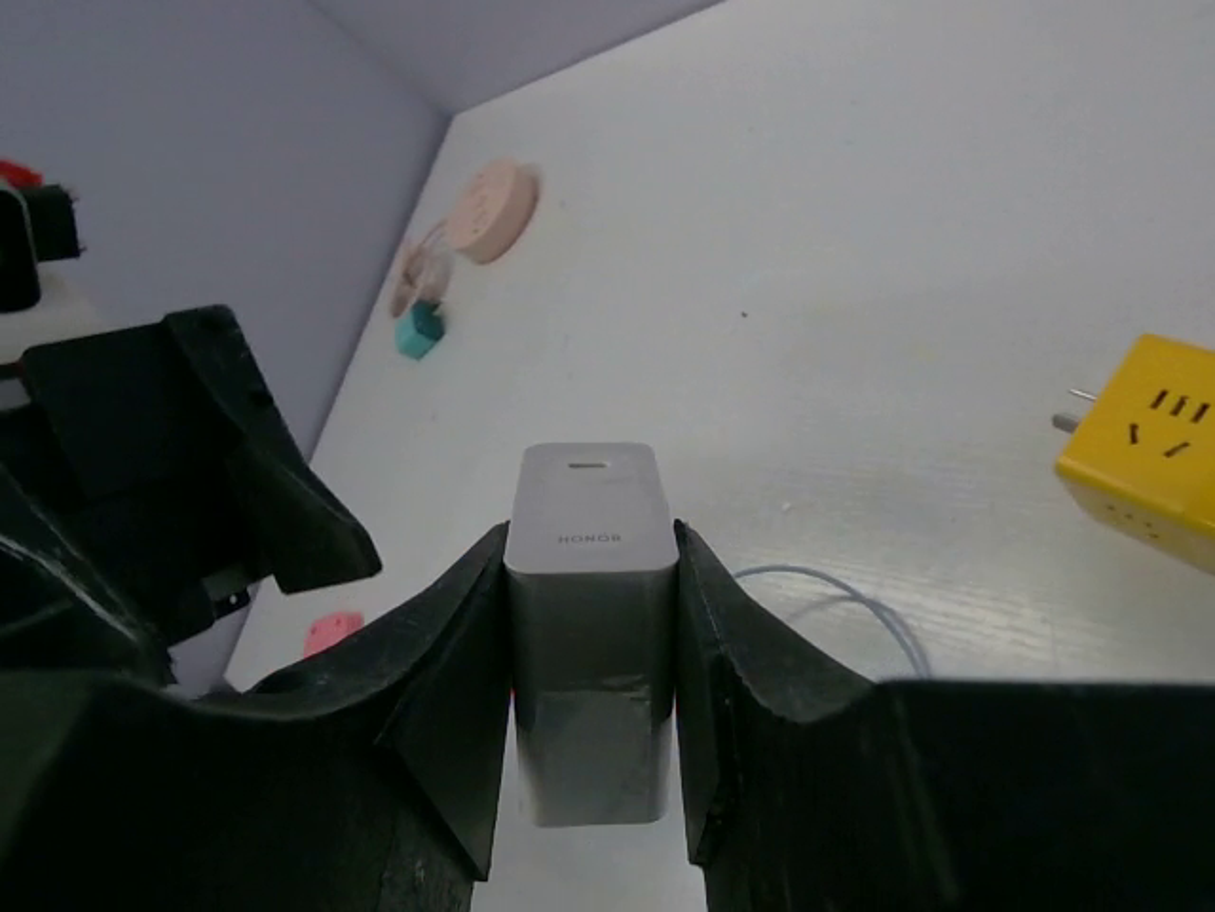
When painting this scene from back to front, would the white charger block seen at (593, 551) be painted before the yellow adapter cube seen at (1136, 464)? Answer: no
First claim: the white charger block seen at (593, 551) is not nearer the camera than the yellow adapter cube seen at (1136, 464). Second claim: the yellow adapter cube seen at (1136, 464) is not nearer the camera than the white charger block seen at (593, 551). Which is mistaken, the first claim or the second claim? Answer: the first claim
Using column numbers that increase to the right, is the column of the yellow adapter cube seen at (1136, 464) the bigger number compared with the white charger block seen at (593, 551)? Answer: yes
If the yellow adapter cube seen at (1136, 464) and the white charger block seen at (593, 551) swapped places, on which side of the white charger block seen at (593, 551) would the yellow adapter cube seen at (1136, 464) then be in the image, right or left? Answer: left
